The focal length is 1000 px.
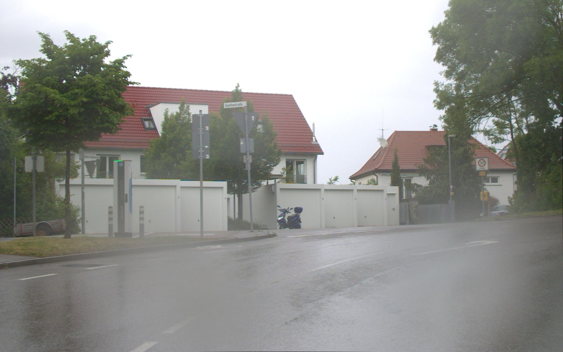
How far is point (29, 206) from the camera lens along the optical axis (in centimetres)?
4232

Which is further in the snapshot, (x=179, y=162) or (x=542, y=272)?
(x=179, y=162)

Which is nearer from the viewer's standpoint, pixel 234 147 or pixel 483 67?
pixel 483 67

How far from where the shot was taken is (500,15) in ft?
143

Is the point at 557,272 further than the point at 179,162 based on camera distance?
No

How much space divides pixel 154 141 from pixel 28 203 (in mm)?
24708

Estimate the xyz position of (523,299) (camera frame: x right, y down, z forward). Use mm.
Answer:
(2844, 1470, 11692)

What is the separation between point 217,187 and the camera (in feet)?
167

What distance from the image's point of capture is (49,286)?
45.4ft

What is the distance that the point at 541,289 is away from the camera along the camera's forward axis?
41.9 feet

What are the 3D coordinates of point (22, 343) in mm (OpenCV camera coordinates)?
(-2243, 1481, 8751)

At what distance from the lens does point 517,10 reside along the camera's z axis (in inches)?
1619

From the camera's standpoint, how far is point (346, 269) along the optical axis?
1566 centimetres

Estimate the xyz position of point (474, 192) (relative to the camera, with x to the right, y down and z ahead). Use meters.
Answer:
(13.72, 1.40, 70.90)

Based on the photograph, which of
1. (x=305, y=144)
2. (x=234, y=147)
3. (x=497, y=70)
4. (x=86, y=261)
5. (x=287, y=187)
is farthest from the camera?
(x=305, y=144)

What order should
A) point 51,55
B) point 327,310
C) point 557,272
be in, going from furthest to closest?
1. point 51,55
2. point 557,272
3. point 327,310

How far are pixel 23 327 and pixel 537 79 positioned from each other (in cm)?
3577

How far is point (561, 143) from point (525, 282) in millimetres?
41680

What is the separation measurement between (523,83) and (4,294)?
118 ft

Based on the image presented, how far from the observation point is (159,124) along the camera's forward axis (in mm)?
68110

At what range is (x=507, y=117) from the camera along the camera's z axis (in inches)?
2255

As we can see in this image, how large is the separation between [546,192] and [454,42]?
27.5 ft

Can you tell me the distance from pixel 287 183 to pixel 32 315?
46.3 metres
